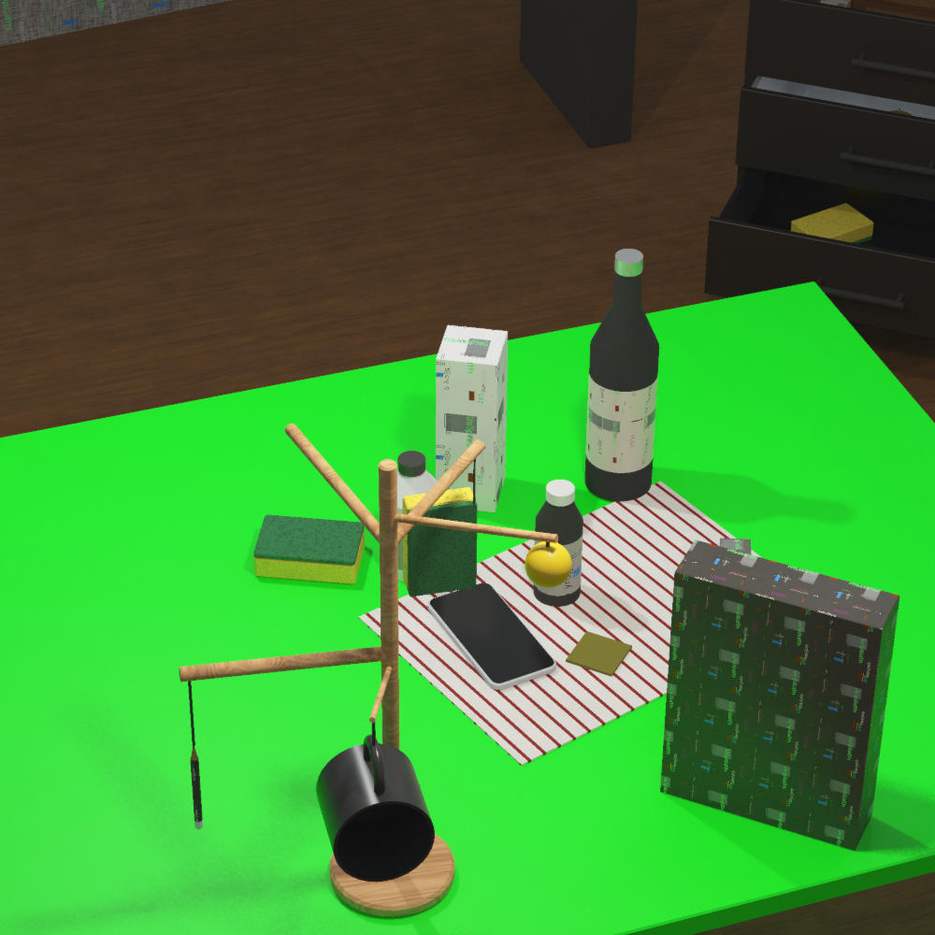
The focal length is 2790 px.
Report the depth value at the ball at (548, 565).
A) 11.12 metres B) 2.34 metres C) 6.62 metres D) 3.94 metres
B) 2.34 metres
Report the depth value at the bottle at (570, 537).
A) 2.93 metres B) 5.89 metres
A) 2.93 metres
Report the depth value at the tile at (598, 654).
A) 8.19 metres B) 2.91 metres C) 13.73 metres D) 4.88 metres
B) 2.91 metres
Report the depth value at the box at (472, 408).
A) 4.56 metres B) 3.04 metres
B) 3.04 metres
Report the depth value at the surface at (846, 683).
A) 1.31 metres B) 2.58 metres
B) 2.58 metres
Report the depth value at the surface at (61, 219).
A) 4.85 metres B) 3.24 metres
A) 4.85 metres
